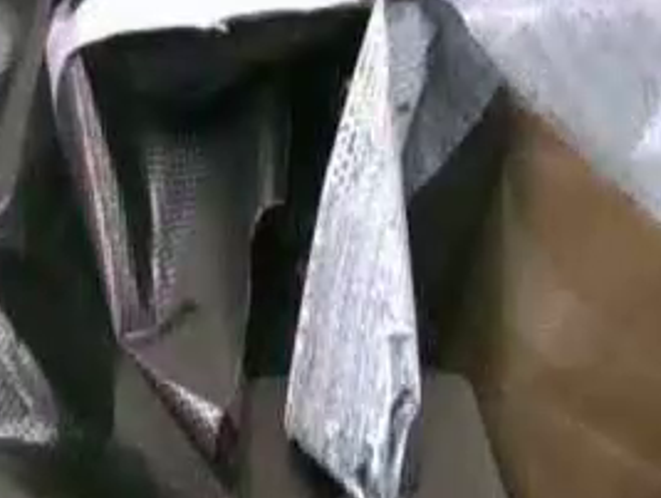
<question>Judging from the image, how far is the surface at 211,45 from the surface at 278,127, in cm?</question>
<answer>Approximately 1.6 centimetres.</answer>
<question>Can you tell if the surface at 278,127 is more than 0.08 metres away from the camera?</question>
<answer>Yes.</answer>
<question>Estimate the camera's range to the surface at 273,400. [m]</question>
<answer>I'd estimate 0.125 metres.</answer>
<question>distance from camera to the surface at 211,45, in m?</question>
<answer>That's 0.133 metres.</answer>
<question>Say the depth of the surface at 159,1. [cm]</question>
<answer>Maybe 13.5 centimetres.</answer>
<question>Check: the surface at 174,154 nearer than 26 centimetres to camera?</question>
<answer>Yes.</answer>
